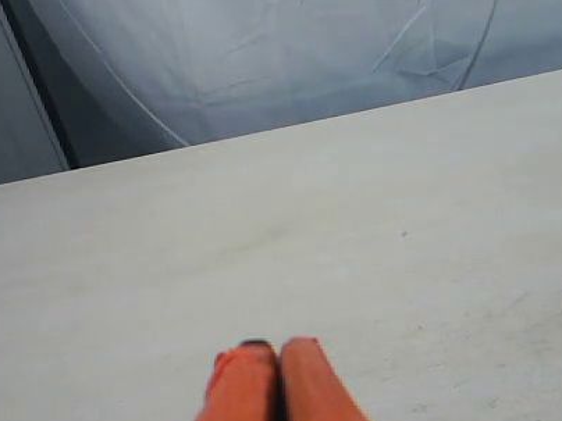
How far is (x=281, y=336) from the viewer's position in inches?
17.11

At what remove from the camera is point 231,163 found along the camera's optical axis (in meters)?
0.67

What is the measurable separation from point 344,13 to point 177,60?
19.2cm

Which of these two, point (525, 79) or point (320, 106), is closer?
point (525, 79)

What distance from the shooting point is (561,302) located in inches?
16.25

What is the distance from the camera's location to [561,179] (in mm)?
528

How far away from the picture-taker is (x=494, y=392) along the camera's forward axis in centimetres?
36.3

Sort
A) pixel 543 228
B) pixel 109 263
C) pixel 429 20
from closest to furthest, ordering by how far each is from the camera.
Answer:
pixel 543 228
pixel 109 263
pixel 429 20

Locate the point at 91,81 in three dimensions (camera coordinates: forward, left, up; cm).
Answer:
(81.3, 22.6, 15.4)

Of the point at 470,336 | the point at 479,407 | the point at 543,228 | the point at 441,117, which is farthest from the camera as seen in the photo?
the point at 441,117

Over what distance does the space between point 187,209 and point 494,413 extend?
33.3 centimetres

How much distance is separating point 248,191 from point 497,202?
0.21 metres

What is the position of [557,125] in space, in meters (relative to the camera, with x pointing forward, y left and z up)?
(0.604, -0.240, 0.074)

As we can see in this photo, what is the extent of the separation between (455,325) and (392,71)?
430 millimetres

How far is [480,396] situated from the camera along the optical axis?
363mm

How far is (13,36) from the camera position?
798mm

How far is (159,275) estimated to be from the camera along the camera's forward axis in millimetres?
518

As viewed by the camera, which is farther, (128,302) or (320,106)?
(320,106)

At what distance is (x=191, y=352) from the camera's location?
17.04 inches

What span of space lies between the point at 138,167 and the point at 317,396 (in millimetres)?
634

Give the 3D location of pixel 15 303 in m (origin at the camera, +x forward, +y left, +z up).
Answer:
(0.524, 0.203, -0.071)

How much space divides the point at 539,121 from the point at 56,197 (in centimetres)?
46.2

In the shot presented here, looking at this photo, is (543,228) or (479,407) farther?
(543,228)
